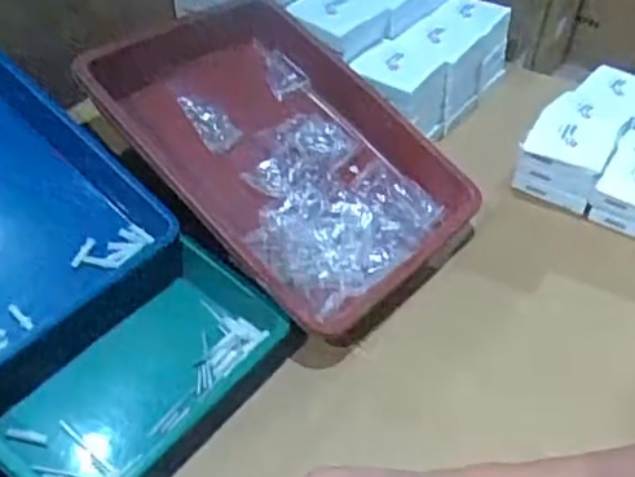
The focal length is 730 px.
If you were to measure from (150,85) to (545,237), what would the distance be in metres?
0.43

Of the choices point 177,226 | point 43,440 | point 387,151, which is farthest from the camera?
point 387,151

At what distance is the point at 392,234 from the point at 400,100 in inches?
6.02

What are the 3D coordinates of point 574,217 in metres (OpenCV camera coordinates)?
(0.279, -0.022, 0.784)

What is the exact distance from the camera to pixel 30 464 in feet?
1.66

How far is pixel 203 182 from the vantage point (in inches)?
26.34

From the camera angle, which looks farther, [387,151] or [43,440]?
[387,151]

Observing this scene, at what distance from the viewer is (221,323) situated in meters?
0.63

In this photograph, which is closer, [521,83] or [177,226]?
[177,226]

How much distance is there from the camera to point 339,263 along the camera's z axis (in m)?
0.68

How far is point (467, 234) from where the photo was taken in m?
0.75

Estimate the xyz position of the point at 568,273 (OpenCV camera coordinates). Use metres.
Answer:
(0.250, 0.035, 0.720)

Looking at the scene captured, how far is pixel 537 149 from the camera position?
2.536ft

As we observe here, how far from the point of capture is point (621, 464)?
0.36 metres

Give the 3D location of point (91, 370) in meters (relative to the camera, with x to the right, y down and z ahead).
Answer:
(-0.179, 0.104, 0.578)

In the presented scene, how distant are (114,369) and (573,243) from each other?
0.47 m

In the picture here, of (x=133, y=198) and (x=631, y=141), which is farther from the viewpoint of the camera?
(x=631, y=141)

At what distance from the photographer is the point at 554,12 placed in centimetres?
206.3

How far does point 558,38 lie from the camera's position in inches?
87.43

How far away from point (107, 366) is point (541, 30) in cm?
185.5

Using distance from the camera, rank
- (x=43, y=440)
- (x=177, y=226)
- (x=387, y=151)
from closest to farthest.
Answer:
(x=43, y=440) < (x=177, y=226) < (x=387, y=151)

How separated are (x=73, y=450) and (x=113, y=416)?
0.04m

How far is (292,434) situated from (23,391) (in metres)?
0.21
